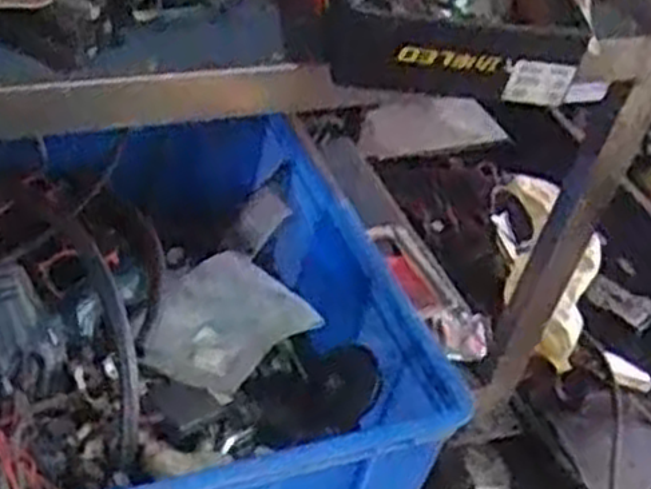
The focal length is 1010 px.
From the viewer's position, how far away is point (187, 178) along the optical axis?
1068 mm

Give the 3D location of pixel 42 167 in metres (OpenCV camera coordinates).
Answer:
(-0.265, -0.072, 0.928)

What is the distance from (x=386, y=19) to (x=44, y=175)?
43.4 cm

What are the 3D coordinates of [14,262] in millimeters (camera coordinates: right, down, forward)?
(-277, 16, 877)

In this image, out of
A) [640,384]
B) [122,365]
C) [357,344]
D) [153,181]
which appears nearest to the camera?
[122,365]

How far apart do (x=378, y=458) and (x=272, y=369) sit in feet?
0.597

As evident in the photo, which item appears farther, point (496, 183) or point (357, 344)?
point (496, 183)

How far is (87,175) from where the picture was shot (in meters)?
0.935

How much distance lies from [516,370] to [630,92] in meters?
0.349

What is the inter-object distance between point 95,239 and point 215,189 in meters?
0.224

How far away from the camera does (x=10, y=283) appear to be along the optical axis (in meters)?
0.853

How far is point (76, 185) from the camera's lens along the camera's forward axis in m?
0.936

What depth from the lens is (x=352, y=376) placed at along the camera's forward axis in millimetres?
921

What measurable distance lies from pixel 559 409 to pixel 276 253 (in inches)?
14.72

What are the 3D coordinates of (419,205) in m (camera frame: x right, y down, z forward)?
(0.121, -0.051, 1.335)

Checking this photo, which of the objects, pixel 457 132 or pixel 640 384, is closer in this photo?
pixel 640 384

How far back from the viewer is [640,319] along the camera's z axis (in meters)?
1.267

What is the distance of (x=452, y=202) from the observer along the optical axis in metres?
1.341

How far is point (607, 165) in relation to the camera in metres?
0.863

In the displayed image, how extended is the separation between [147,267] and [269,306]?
0.123 meters

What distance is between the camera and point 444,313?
1094 millimetres

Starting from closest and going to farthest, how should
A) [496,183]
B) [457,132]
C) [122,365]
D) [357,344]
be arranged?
[122,365] < [357,344] < [496,183] < [457,132]

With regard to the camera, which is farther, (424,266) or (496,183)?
(496,183)
